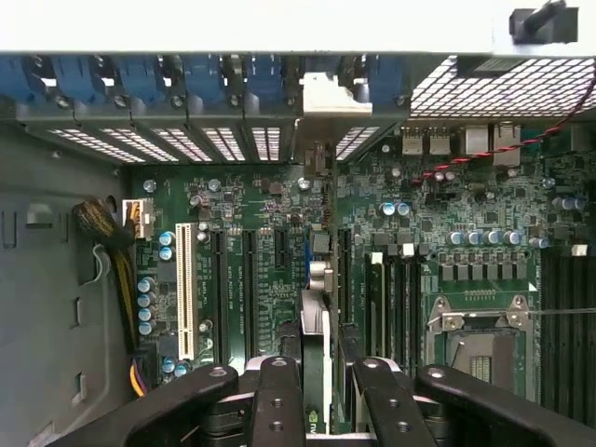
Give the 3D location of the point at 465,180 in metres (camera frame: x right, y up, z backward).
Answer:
(0.114, 0.032, -0.248)

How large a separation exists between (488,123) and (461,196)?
52mm

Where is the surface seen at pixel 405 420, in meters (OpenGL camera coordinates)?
(0.023, -0.041, -0.077)

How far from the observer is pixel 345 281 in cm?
23.9

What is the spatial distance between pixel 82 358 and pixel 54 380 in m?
0.02

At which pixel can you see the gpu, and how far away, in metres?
(315, 350), 0.134 metres

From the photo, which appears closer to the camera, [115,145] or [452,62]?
[452,62]

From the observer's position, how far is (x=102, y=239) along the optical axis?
173 millimetres

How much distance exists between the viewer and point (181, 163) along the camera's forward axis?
0.772 feet

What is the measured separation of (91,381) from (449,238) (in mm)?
230

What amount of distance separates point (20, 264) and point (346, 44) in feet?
0.47

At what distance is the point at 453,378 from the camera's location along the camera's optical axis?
9.9 cm

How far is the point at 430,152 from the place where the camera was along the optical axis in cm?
23.0

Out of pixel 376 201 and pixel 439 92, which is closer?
pixel 439 92

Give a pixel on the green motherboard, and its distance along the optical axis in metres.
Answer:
[439, 233], 0.248 metres

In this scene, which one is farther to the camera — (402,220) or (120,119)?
(402,220)

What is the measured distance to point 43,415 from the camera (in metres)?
0.15

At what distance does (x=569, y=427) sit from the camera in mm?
76

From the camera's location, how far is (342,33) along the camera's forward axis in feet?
0.31
